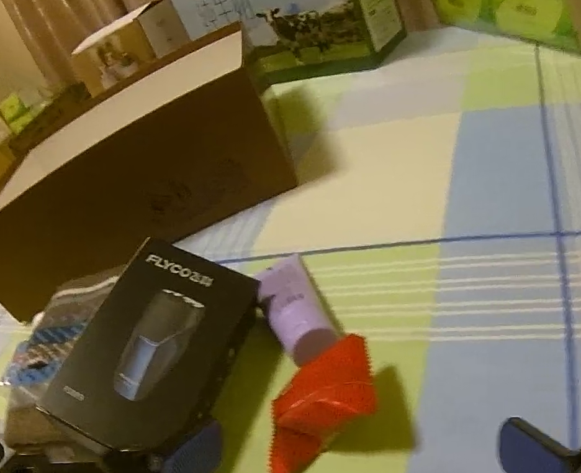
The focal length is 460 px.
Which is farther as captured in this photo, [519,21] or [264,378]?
[519,21]

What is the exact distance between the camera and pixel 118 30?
1.974 ft

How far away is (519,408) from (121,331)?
20.4 centimetres

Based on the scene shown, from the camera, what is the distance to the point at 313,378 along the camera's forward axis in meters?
0.204

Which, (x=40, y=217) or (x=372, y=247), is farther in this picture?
(x=40, y=217)

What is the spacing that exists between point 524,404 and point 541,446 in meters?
0.108

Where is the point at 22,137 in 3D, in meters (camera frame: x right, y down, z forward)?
(-0.799, -0.318, 1.197)

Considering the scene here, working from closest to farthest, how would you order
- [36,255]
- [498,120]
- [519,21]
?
[498,120], [36,255], [519,21]

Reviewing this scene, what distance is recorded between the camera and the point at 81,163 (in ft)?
1.174

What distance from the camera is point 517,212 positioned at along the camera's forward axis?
275 mm

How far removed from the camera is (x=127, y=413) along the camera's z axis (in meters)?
0.206

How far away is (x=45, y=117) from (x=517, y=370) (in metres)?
1.490

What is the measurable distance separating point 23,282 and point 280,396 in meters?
0.336

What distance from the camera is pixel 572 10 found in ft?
1.232

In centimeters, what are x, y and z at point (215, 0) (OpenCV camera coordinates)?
(-11.2, -32.7, 57.8)

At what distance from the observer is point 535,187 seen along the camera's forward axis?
0.937 ft

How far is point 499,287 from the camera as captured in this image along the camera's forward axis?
0.782ft

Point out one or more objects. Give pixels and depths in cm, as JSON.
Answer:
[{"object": "milk carton box", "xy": [298, 5], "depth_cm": 53.0}, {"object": "purple tube", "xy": [295, 309], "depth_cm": 25.3}, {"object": "red packet", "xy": [327, 403], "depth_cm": 18.7}, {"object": "black shaver box", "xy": [156, 340], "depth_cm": 23.5}]
